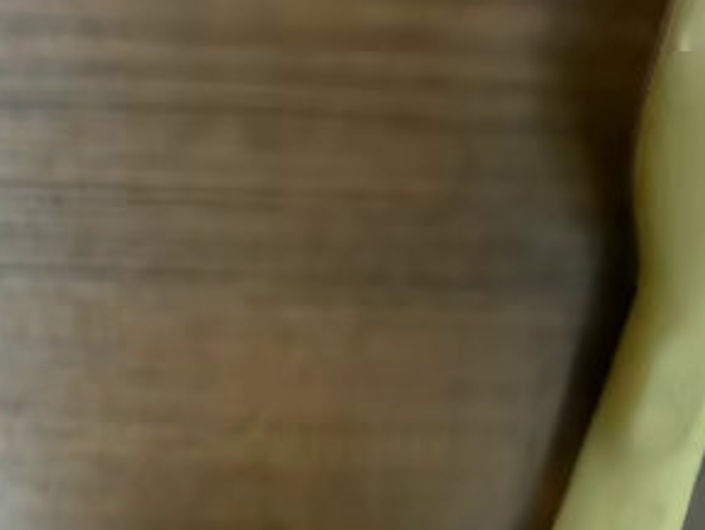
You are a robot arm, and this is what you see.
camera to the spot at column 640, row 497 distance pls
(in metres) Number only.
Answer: 0.089
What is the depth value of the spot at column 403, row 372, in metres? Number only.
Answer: 0.089
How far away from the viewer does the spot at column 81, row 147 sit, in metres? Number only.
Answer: 0.077
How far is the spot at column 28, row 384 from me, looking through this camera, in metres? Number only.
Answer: 0.082
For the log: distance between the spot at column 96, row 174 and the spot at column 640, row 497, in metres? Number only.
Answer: 0.068
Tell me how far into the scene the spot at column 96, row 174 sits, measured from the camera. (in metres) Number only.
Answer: 0.078
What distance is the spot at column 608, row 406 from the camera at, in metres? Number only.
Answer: 0.089
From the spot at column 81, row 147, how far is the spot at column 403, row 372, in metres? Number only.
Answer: 0.042
